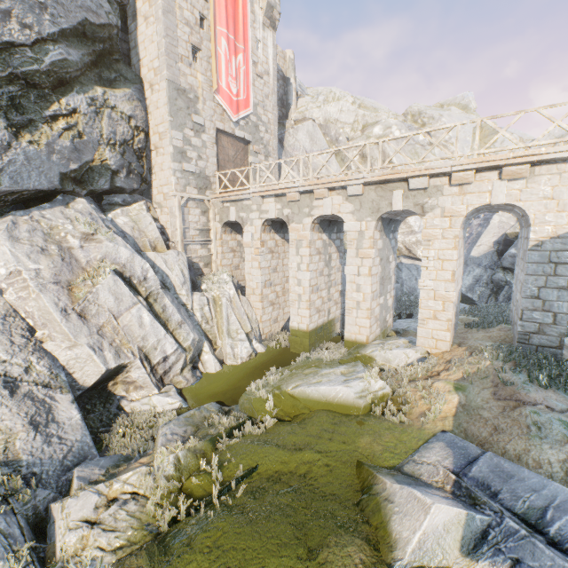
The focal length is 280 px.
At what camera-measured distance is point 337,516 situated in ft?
16.1

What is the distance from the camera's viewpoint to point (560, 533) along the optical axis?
4273 mm

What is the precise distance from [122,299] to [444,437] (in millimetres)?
10737

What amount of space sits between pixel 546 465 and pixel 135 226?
16113mm

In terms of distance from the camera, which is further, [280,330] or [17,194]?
[280,330]

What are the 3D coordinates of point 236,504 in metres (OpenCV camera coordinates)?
(-0.95, 4.39, 5.65)

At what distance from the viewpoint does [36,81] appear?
33.1 feet

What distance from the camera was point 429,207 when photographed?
10.3m

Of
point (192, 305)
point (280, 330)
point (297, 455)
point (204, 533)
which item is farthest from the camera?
point (280, 330)

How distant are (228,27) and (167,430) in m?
20.7

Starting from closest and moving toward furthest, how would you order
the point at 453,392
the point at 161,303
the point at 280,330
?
the point at 453,392 → the point at 161,303 → the point at 280,330

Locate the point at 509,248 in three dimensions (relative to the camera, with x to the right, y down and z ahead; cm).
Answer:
(1475, -235, 1855)

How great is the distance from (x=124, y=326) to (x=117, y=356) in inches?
42.6

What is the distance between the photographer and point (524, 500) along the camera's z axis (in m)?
4.82

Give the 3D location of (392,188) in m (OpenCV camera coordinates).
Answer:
(4.17, -3.66, 10.90)

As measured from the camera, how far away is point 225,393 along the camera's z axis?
11.3 metres

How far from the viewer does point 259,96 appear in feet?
63.1

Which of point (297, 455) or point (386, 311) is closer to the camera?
point (297, 455)

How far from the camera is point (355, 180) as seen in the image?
11.4 m

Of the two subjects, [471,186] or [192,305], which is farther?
[192,305]

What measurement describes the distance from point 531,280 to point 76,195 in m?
17.0

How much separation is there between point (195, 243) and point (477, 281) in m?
19.2

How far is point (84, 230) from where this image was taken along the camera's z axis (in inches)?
419
